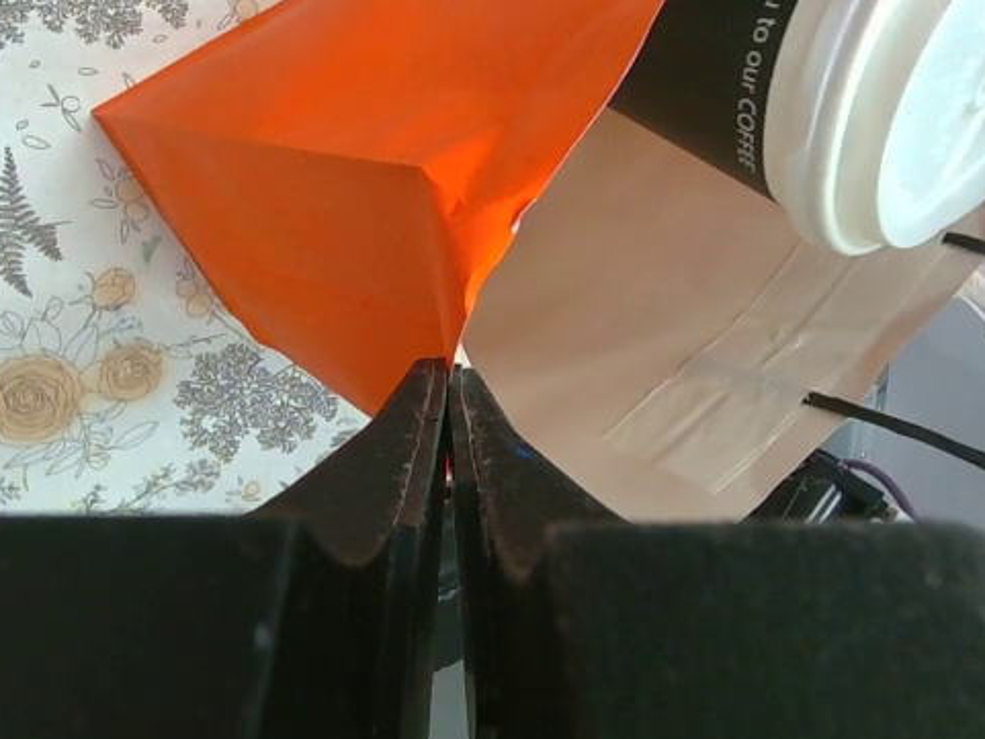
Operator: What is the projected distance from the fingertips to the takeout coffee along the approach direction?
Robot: 61mm
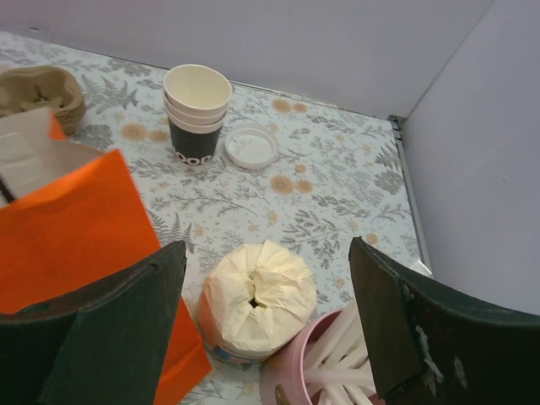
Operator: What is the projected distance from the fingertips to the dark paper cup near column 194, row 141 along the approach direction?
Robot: 294mm
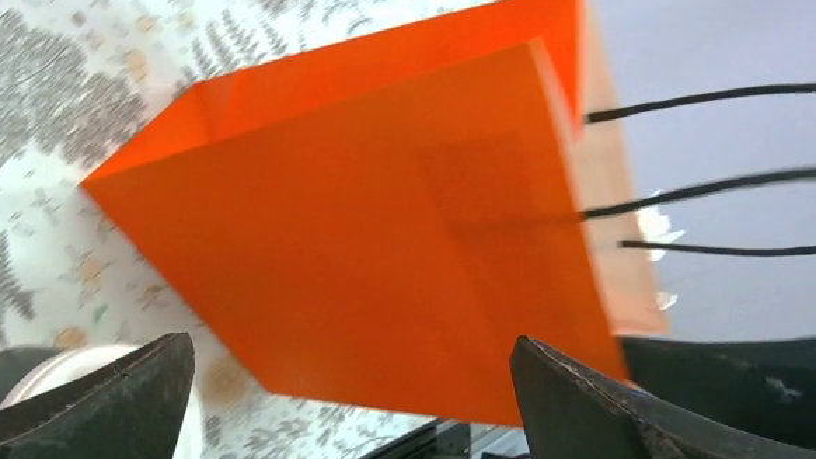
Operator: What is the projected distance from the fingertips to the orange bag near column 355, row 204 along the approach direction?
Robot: 94mm
